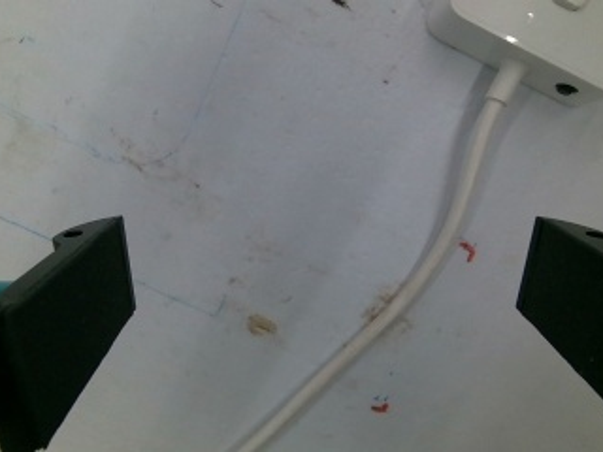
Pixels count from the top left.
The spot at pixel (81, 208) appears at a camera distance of 20.6 centimeters.
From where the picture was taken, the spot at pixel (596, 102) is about 19.8 centimeters away.
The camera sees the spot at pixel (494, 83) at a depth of 18.3 centimeters.
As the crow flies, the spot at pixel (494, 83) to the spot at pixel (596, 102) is 5.7 centimeters.
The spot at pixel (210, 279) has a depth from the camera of 21.2 centimeters.
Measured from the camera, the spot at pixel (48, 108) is 19.9 centimeters away.
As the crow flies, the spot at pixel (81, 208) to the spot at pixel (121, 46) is 8.3 centimeters.
